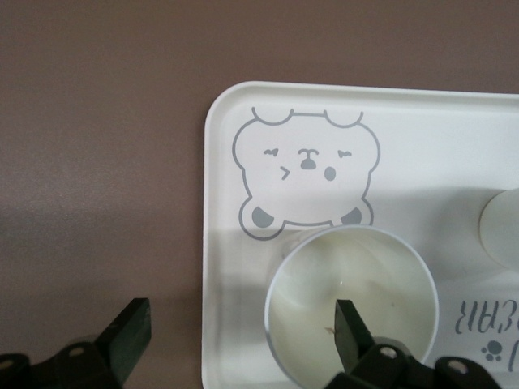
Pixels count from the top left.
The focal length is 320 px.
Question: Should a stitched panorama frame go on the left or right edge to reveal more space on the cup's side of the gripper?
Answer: right

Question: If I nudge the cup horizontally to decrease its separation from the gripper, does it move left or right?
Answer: left

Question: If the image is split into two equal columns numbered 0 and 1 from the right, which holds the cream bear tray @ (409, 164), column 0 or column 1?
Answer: column 0

